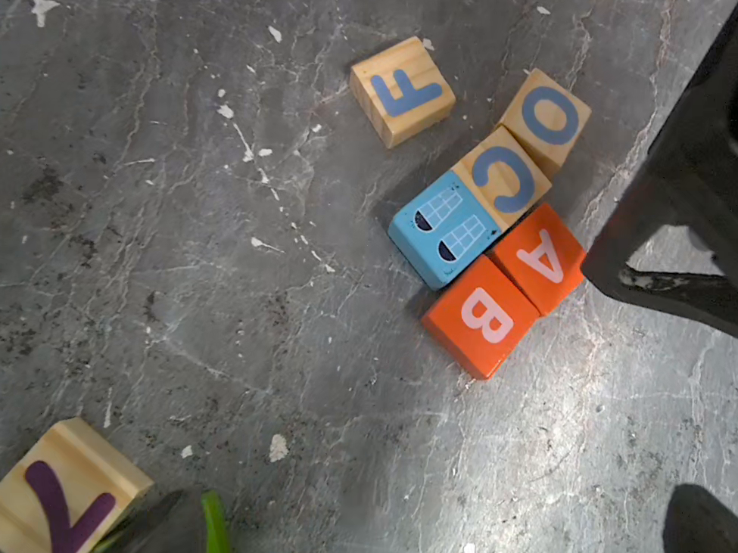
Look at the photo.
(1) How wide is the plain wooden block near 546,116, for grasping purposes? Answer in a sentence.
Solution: The width of the plain wooden block near 546,116 is 2.9 cm.
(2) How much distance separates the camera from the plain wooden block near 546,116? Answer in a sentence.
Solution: The image puts the plain wooden block near 546,116 at a depth of 20.1 cm.
